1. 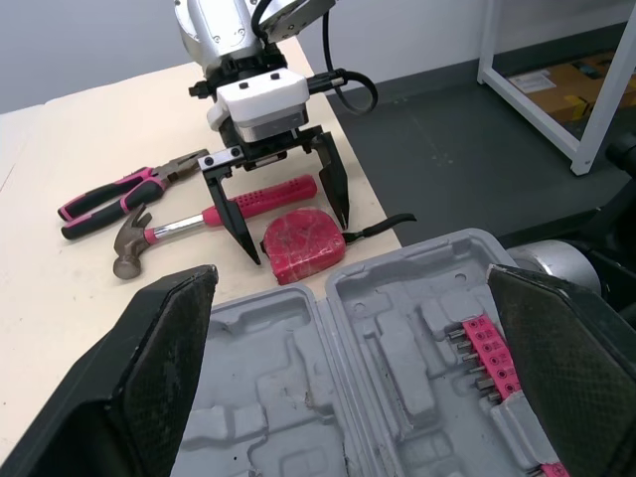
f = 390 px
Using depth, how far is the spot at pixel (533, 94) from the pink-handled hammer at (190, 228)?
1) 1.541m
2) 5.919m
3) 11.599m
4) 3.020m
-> 1
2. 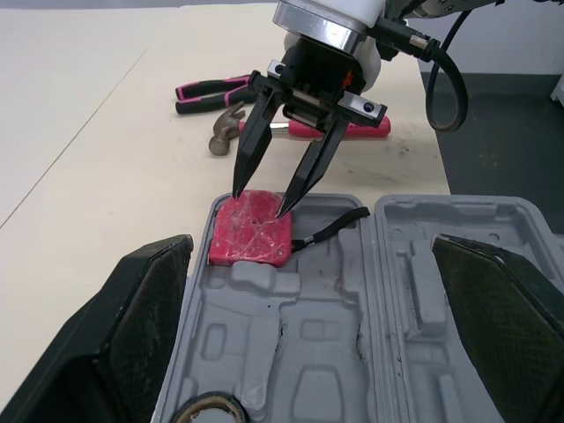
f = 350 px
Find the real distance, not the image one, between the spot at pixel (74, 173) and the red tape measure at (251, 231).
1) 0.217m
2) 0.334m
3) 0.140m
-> 1
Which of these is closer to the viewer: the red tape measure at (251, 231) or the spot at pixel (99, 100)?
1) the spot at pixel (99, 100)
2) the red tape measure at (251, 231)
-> 2
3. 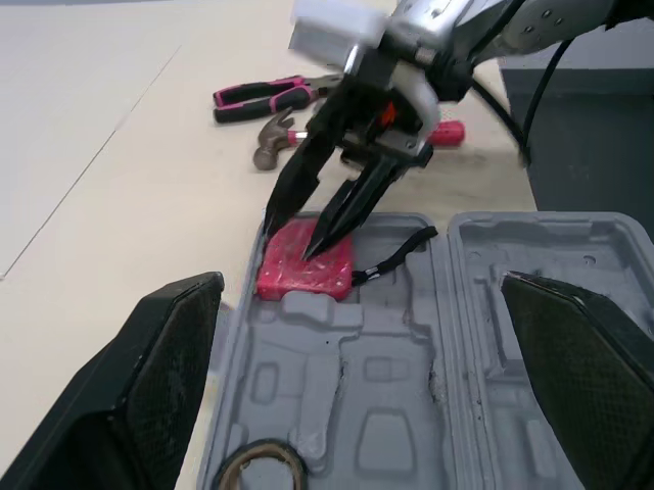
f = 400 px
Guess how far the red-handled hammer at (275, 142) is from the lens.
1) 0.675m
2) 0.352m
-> 2
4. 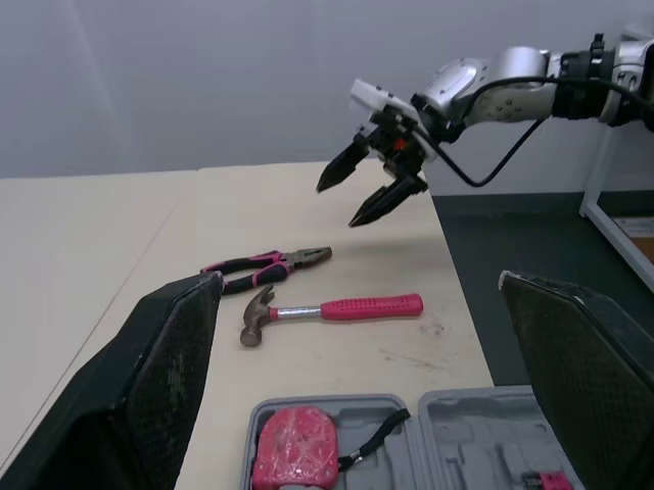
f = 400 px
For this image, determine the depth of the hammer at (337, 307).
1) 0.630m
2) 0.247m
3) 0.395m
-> 3
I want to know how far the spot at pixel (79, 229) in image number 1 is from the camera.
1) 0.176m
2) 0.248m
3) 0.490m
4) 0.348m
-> 4
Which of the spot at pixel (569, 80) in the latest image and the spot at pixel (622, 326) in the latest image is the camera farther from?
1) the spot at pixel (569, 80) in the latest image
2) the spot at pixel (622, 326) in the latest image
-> 1
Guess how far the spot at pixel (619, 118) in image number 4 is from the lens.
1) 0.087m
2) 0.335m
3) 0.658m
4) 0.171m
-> 2
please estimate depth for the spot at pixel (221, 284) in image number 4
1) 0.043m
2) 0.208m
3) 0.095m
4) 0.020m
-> 3
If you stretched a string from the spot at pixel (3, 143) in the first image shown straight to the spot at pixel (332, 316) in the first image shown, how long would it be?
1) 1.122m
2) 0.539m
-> 2
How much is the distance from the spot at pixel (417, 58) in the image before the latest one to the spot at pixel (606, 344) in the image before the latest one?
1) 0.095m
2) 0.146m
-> 2
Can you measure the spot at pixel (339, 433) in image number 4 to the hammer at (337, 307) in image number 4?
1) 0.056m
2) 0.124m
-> 2
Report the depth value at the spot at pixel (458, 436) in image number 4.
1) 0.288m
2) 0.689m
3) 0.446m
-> 1
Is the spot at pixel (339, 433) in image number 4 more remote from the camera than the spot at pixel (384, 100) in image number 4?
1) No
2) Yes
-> 1
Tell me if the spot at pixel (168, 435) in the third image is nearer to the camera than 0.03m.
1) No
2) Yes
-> 1
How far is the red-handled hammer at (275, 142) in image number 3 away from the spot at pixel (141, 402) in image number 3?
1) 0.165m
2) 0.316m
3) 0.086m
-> 2
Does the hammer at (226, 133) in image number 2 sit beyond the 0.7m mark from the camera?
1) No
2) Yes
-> 1
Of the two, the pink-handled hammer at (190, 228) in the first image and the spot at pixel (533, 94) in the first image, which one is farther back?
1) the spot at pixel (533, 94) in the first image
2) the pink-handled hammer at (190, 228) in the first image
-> 1
